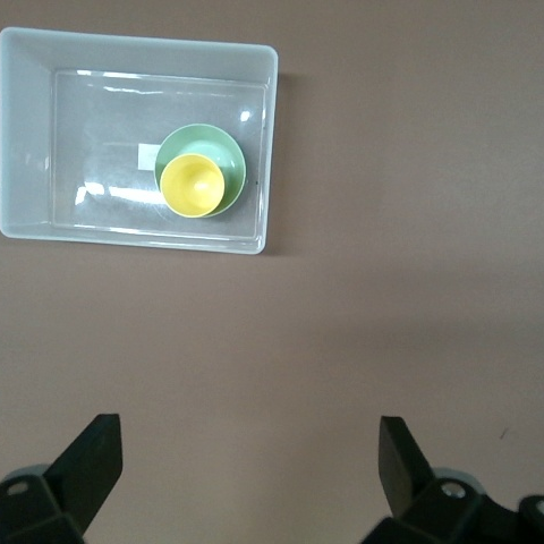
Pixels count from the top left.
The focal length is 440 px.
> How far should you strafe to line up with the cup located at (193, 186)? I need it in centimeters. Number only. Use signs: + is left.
+9.9
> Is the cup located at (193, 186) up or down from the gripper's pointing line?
up
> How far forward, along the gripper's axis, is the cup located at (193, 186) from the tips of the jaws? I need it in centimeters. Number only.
41.3
